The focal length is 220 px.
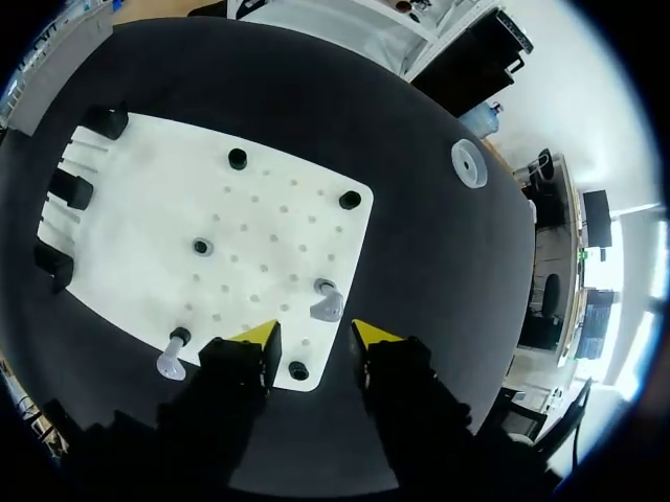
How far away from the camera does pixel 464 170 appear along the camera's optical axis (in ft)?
0.69

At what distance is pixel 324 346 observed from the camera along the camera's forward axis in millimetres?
143

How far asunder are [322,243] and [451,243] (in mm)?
136

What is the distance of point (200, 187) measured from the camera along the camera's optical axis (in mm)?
127

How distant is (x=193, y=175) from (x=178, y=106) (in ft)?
0.25

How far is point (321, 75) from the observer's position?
0.556 feet

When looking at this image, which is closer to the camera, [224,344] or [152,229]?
[224,344]

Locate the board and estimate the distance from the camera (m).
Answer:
(148, 188), 0.115 m

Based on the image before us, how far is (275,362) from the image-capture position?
100 mm

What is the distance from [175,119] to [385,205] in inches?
7.42

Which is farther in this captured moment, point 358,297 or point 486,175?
point 486,175

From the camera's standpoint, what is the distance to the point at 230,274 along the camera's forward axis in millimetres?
129

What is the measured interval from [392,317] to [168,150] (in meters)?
0.21

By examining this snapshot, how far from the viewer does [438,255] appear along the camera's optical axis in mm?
186

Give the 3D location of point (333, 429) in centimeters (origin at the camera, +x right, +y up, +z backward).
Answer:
(1.0, -16.3, -14.3)

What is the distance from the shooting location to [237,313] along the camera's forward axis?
12.8 cm

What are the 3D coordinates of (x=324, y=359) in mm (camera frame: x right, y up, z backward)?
(1, -82, -142)

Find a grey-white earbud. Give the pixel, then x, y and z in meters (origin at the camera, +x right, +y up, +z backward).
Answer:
(327, 303), at (0.003, -0.031, -0.113)

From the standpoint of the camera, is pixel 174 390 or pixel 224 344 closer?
pixel 224 344
